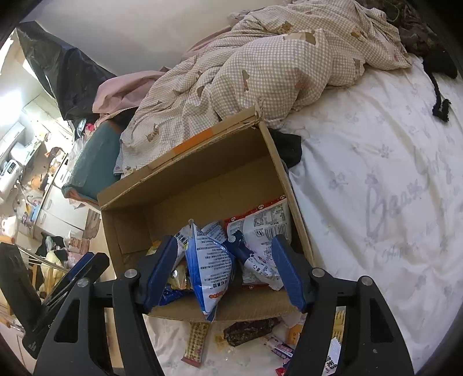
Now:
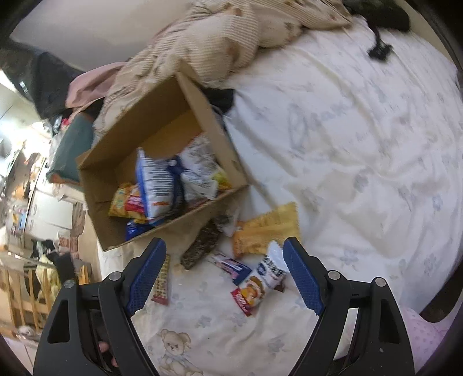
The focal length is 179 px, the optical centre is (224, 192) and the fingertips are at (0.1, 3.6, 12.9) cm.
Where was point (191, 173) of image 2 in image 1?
[256, 258]
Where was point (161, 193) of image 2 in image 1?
[218, 283]
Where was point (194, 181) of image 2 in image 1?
[260, 272]
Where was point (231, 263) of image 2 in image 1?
[284, 349]
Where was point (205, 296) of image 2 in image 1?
[245, 369]
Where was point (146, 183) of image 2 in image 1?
[202, 271]
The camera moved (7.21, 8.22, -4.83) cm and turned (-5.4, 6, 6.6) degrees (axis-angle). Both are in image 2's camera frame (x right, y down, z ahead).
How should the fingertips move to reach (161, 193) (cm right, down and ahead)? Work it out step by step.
In image 1: (218, 283)
Lens distortion: too large to triangulate
Depth ≈ 23.4 cm
Right of the camera ≈ -8.7 cm
Down from the camera ≈ 0.2 cm
Offset = (right, down, depth) − fingertips = (-8.7, 0.2, 23.4) − (0.1, 3.6, 12.9) = (-8.8, -3.4, 10.5) cm
Would the fingertips close on that exact spot? no
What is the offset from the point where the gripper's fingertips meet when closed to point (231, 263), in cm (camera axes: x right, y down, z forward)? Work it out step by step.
In image 1: (284, 349)
Lens distortion: too large to triangulate
Depth ≈ 22.5 cm
Right of the camera ≈ 0.9 cm
Down from the camera ≈ 9.4 cm
Offset = (right, down, depth) − fingertips = (0.9, 9.4, 22.5) − (0.1, 3.6, 12.9) = (0.8, 5.8, 9.6) cm
Would the fingertips close on that exact spot? no
